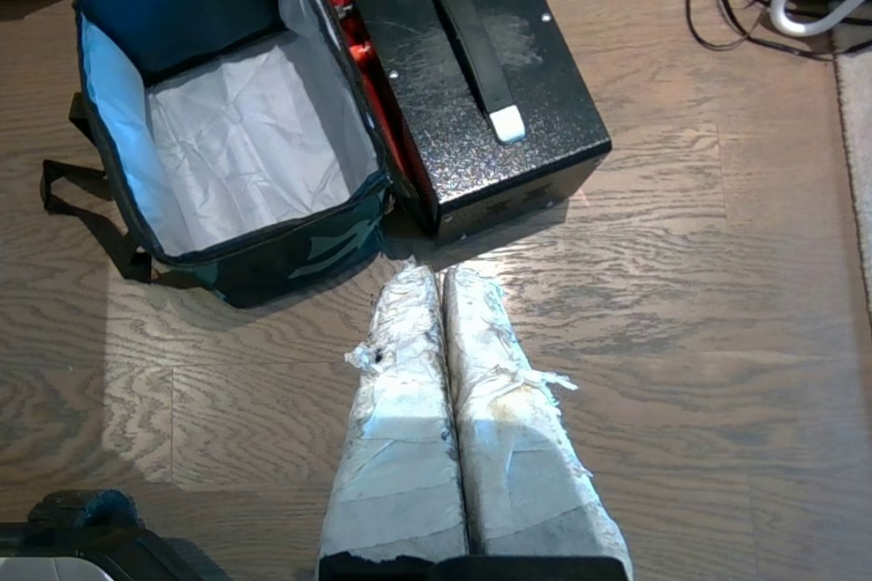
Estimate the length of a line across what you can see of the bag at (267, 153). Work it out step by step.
Real span: about 24.5 cm
Edge pixels: (100, 153), (386, 153)
Span in the image = 386 - 100 = 286 px
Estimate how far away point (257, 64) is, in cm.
64.5
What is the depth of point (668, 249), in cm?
60.1
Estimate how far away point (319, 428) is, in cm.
59.8
